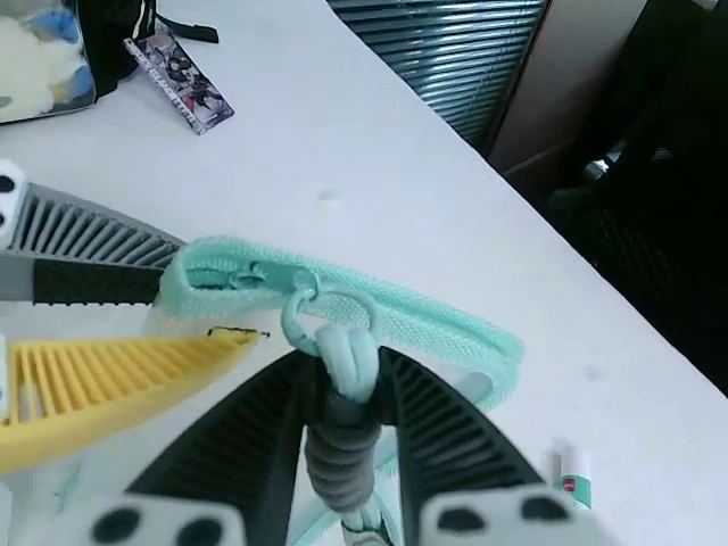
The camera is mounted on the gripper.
From the camera's point of view, which is nearer: the spot at pixel [23, 221] or the spot at pixel [518, 330]?
Weighing the spot at pixel [23, 221] against the spot at pixel [518, 330] for camera distance, the nearer is the spot at pixel [23, 221].
Check which of the spot at pixel [324, 120] and the spot at pixel [366, 433] is farther from the camera.
Between the spot at pixel [324, 120] and the spot at pixel [366, 433], the more distant from the lens is the spot at pixel [324, 120].
Find the depth of the spot at pixel [611, 488]. Measure in cm.
The distance from the camera to the spot at pixel [611, 488] is 38.3 centimeters.
i need the depth for the spot at pixel [246, 44]
Measure in cm.
The distance between the lens and the spot at pixel [246, 44] is 59.2 centimeters.
Tell me how far into the scene the spot at pixel [159, 468] sits, measured from the camera. Measure in cm.
The camera sees the spot at pixel [159, 468] at a depth of 8.6 centimeters.
